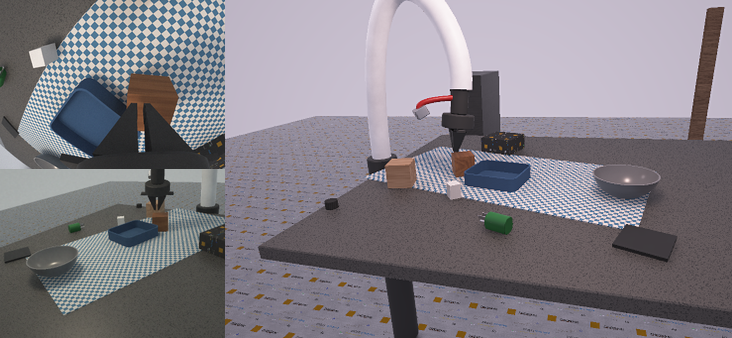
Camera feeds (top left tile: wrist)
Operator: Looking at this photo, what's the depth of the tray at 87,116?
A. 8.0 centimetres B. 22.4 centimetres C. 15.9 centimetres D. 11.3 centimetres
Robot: B
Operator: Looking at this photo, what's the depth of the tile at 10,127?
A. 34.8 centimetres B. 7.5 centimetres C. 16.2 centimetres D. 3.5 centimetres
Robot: A
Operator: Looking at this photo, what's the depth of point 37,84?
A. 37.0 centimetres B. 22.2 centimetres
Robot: B
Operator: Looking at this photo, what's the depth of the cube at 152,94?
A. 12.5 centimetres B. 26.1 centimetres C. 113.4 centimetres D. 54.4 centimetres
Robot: A
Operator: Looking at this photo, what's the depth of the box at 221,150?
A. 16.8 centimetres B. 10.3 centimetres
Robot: A
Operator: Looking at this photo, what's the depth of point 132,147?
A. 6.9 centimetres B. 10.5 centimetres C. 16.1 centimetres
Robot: A
